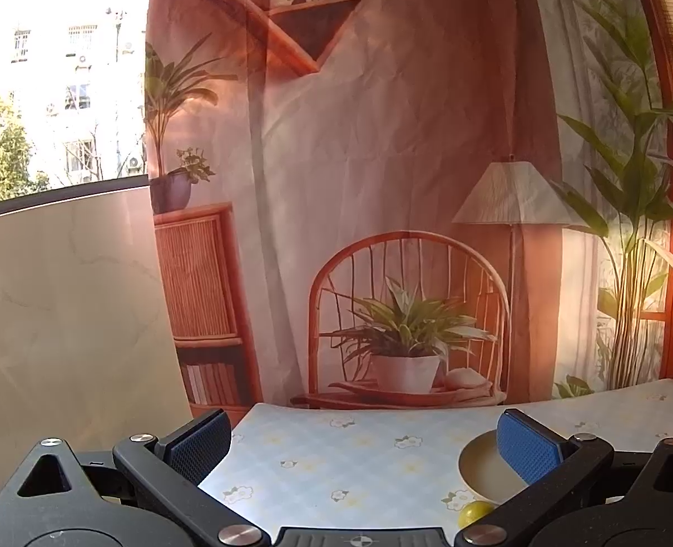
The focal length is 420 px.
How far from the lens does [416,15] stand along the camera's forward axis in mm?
683

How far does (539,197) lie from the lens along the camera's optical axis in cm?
71.8

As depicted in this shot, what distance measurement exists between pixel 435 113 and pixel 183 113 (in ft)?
1.664

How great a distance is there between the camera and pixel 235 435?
691 mm

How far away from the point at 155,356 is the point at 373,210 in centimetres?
70.8

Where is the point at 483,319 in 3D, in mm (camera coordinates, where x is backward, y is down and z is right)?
(-780, 86, 286)

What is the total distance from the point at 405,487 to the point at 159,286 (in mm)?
828

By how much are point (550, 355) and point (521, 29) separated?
671 millimetres

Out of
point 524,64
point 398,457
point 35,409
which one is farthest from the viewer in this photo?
point 35,409

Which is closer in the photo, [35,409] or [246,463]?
[246,463]

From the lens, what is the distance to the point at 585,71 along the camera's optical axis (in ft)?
2.133

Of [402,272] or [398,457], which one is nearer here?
[398,457]

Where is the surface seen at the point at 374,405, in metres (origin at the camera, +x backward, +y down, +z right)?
(-0.853, 0.278, 0.079)

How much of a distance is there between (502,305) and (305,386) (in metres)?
0.446

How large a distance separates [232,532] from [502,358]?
32.42 inches

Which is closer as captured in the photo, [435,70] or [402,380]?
[435,70]

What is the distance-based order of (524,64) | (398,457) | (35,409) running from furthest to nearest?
(35,409) → (524,64) → (398,457)

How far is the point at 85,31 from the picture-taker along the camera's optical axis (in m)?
2.866

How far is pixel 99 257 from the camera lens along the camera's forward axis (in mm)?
929

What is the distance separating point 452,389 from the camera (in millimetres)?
811

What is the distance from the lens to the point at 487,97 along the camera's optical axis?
697 millimetres

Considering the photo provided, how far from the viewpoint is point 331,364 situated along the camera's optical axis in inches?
33.69

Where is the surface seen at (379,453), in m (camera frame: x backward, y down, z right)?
(-0.598, 0.275, 0.064)
